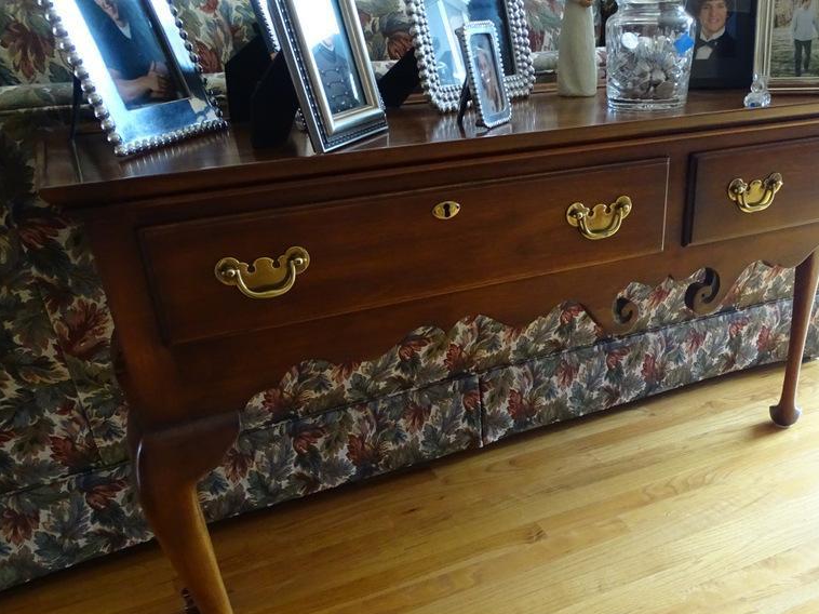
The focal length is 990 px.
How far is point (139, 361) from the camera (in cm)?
111.0
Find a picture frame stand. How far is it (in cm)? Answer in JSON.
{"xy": [273, 105], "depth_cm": 116.0}
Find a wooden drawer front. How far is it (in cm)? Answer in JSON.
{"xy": [397, 247], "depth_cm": 118.9}
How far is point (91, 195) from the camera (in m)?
1.015
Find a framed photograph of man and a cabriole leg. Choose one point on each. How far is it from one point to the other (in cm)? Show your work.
Framed photograph of man: at (484, 74), depth ≈ 128.1 cm
Cabriole leg: at (199, 564), depth ≈ 125.1 cm
Difference across the image ≈ 72.8 cm
Depth difference = 128.1 − 125.1 = 3.0 cm
Distance = √(difference across the image² + depth difference²) = √(72.8² + 3.0²) = 72.9 cm
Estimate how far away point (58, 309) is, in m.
1.553
